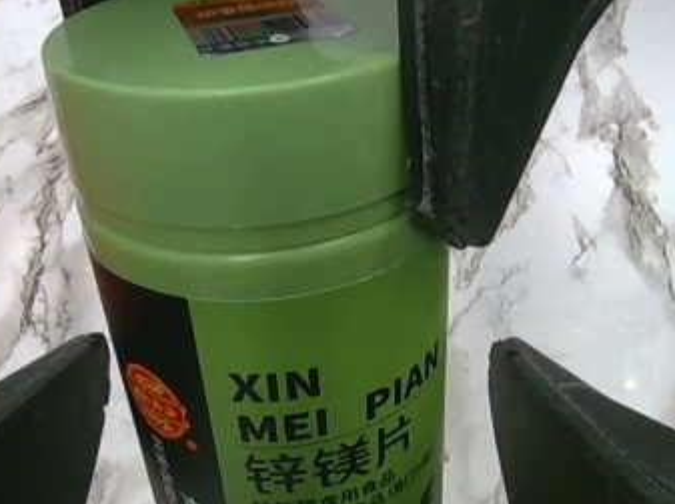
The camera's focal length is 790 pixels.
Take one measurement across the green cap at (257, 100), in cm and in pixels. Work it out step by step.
Real size ~ 3.8 cm
Opposite edges: (58, 114), (398, 91)
Apparent size = sqrt((398 - 58)**2 + (114 - 91)**2) = 341 px
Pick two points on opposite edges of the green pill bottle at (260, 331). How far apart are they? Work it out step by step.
Real size ~ 4.3 cm
Opposite edges: (119, 359), (445, 295)
Apparent size = sqrt((445 - 119)**2 + (359 - 295)**2) = 332 px
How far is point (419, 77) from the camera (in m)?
0.080
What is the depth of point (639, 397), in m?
0.349
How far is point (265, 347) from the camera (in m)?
0.091
